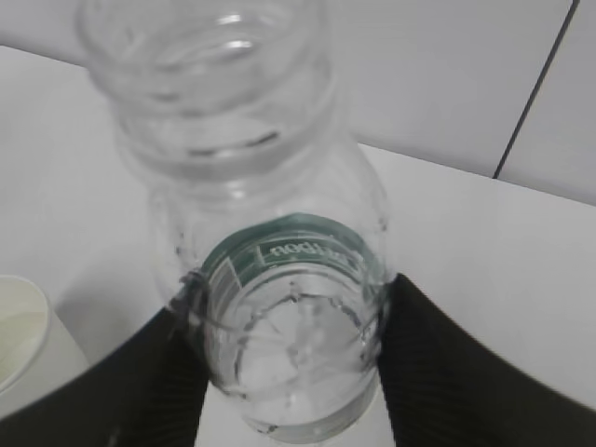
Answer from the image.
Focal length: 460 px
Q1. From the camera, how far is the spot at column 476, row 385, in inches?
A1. Approximately 2.8 inches

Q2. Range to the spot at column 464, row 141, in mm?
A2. Approximately 401 millimetres

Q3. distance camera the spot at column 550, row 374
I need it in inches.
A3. Approximately 11.9 inches

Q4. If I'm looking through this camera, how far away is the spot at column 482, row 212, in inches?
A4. Approximately 15.1 inches

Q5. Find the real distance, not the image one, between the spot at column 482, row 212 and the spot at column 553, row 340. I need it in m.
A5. Approximately 0.112 metres

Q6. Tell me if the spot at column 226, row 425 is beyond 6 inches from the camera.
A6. Yes

